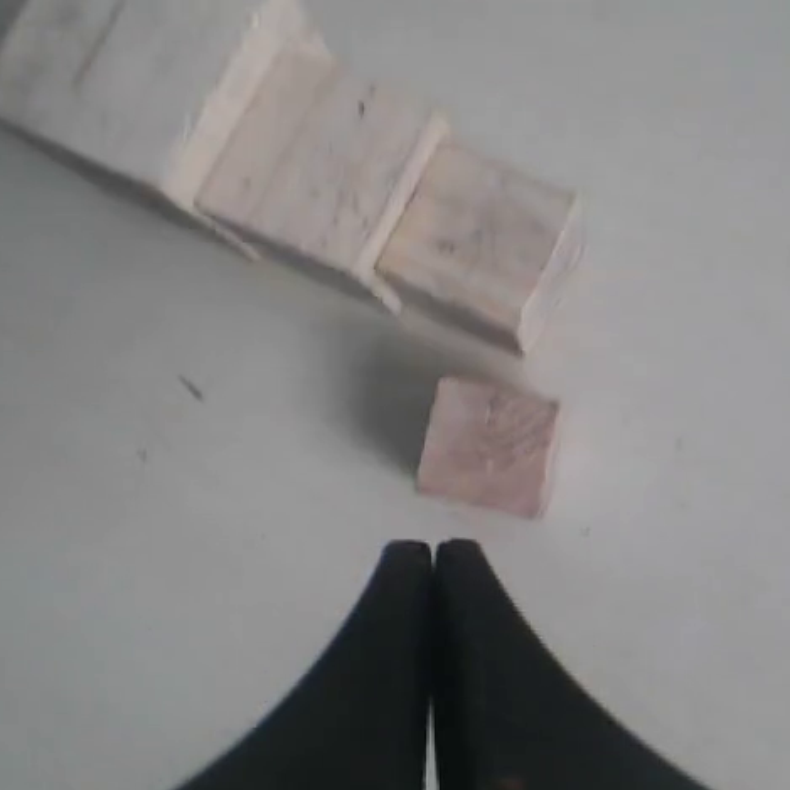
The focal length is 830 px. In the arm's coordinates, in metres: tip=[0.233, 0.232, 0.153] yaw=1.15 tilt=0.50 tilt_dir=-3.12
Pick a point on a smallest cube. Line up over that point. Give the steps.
Smallest cube: pixel (489, 445)
Going straight down, the gripper lands at: (523, 526)
Offset right in the picture ≈ -0.011 m
Offset up in the picture ≈ 0.024 m
Picture right, in the arm's axes = (cos(yaw), sin(yaw)) = (cos(1.15), sin(1.15)) = (0.408, 0.913)
Picture up, in the arm's axes = (-sin(yaw), cos(yaw)) = (-0.913, 0.408)
Move = offset right * picture right + offset up * picture up = -0.011 * (0.408, 0.913) + 0.024 * (-0.913, 0.408) = (-0.026, 0.000) m
New position = tip + move = (0.233, 0.232) + (-0.026, 0.000) = (0.207, 0.232) m
Distance to move = sqrt((-0.026)^2 + 0.000^2) = 0.026 m
Lined up before moving (within 0.02 m)? 0.026 >= 0.02, so no
